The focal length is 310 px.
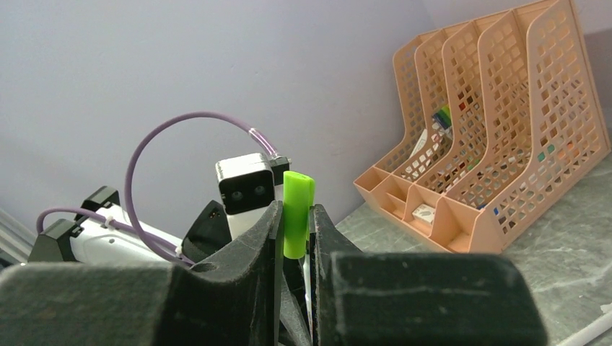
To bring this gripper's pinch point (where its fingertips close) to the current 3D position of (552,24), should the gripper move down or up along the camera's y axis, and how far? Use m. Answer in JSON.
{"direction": "up", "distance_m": 0.218}

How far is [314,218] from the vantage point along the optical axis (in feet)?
0.39

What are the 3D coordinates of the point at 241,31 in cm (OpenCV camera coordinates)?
(-14.7, -29.5, 65.5)

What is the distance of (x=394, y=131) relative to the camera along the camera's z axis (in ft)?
2.66

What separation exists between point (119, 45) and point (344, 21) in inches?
18.48

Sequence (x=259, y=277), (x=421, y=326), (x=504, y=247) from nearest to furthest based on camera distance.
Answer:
(x=421, y=326) < (x=259, y=277) < (x=504, y=247)

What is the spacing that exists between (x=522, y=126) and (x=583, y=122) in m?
0.09

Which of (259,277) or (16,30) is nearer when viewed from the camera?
(259,277)

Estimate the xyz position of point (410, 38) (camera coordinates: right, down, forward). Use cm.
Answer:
(24.0, -32.4, 75.9)

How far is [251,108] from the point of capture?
69.9cm

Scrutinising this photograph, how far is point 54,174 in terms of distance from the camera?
62.3 cm

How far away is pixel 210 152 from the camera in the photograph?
69.9 cm

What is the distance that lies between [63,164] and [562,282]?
34.16 inches

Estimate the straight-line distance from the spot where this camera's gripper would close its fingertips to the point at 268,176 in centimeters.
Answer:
9.6

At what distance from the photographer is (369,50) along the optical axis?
739mm

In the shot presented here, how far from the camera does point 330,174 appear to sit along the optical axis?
79.3cm

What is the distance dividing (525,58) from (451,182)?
250mm

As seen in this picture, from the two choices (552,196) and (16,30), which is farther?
(16,30)

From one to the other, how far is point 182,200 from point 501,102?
66.6 cm

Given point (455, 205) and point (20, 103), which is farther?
point (20, 103)

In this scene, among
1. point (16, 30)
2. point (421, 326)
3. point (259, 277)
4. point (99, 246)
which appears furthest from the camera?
point (16, 30)

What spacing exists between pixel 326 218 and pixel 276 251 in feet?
0.08

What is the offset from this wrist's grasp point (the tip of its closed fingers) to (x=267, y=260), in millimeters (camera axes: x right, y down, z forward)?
(-7, 6, -62)

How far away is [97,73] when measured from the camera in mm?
602

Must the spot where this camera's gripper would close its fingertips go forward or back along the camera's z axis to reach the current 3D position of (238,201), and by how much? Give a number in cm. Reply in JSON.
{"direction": "forward", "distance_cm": 9.3}

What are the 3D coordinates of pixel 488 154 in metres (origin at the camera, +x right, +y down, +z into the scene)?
(0.305, -0.029, 0.536)

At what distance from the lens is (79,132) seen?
2.029ft
